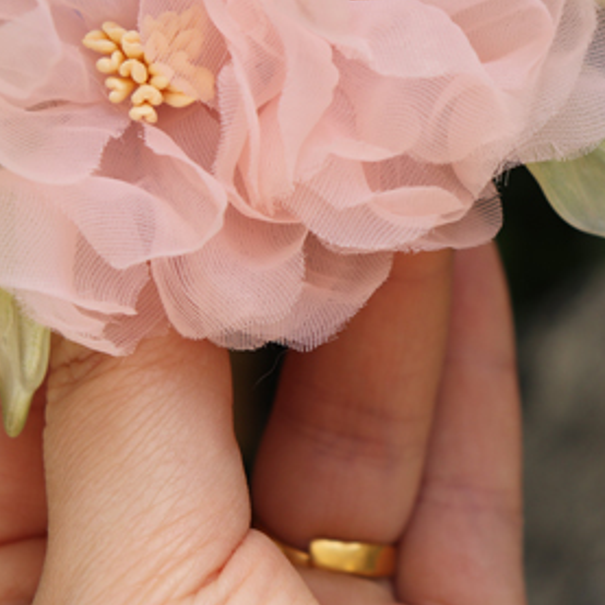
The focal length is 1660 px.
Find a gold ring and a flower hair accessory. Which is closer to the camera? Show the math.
Gold ring: pixel (341, 555), depth: about 22.7 cm
Flower hair accessory: pixel (252, 38), depth: about 17.9 cm
Comparison: 17.9 < 22.7
Closer: flower hair accessory
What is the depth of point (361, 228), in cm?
18.0
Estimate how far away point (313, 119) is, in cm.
17.7
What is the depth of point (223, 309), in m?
0.179
